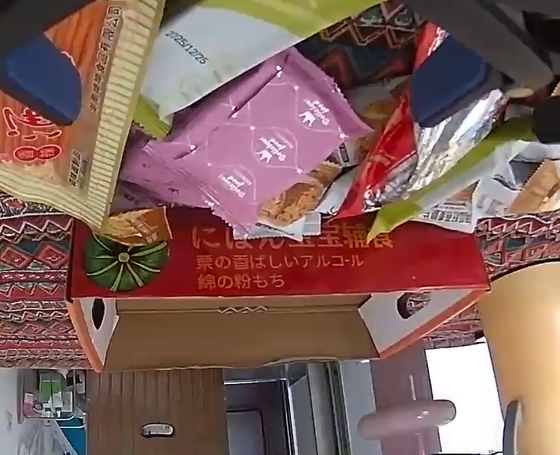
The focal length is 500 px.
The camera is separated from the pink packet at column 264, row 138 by 24.4 cm.
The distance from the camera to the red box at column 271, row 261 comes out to 34.9 cm.
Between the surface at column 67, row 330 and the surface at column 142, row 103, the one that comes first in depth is the surface at column 142, row 103.
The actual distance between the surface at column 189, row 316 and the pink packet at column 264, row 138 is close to 34.3 cm.
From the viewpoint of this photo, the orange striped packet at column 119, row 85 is 19.8 cm away.
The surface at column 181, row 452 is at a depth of 125.8 cm.
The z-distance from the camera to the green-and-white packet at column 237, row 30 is 19.6 cm.
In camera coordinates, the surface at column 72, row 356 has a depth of 70.0 cm.
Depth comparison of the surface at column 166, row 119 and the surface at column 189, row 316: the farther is the surface at column 189, row 316.
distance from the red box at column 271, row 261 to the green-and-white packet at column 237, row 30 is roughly 18.6 cm
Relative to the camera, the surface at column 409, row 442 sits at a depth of 65.9 cm.
